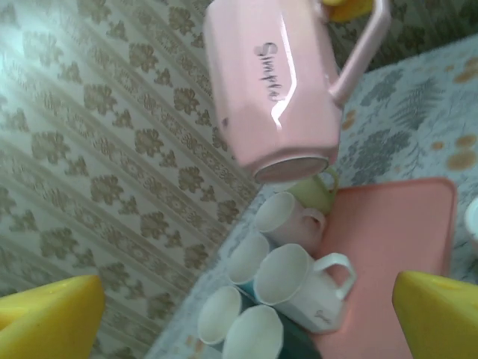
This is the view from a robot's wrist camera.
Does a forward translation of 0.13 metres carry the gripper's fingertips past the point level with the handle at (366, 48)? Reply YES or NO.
YES
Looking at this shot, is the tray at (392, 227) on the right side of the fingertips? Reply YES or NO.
YES
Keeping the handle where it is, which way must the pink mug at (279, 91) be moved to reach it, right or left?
right
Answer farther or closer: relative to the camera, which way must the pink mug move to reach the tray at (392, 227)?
farther
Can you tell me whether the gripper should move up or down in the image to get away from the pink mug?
down
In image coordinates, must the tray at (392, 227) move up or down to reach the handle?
up
